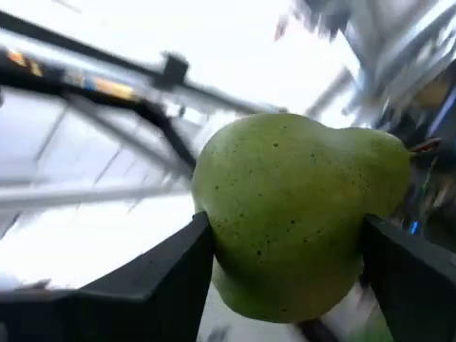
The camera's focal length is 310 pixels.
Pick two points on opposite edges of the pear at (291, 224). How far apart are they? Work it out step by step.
Actual span: about 7.1 cm
Edge pixels: (273, 322), (312, 121)
Span in the image = sqrt((312 - 273)^2 + (322 - 121)^2) = 205 px
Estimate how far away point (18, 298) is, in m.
0.035
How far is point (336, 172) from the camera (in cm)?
9.9
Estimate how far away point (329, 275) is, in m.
0.100
